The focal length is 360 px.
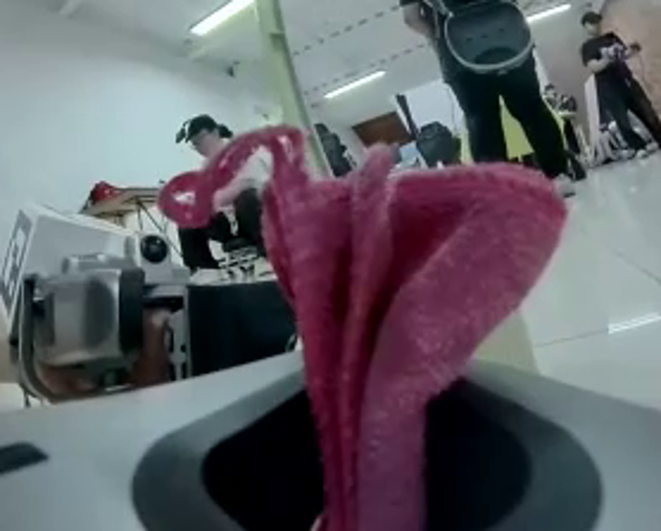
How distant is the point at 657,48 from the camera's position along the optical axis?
9.214 feet

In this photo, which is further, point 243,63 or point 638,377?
point 243,63

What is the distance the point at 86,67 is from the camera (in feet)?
9.604

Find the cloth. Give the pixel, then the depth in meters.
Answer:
(374, 275), 0.080 meters

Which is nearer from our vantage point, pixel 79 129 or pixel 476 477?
pixel 476 477

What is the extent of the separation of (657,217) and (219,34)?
482.3 cm

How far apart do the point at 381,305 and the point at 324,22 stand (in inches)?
208.10

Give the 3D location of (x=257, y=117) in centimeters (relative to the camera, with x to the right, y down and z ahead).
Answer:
(-119.9, -229.3, 532.4)

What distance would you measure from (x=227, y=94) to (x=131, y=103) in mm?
1707

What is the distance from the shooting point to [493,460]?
0.276ft

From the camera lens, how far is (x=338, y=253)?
0.268 ft

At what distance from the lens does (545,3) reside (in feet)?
13.801

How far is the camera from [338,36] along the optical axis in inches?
181.87

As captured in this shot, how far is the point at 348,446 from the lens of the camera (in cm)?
8.6

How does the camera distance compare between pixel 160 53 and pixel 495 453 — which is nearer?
pixel 495 453

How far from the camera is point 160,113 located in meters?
3.764

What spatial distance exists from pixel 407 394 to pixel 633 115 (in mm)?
3975

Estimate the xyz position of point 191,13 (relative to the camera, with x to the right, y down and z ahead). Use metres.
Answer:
(-1.726, -2.832, 3.397)
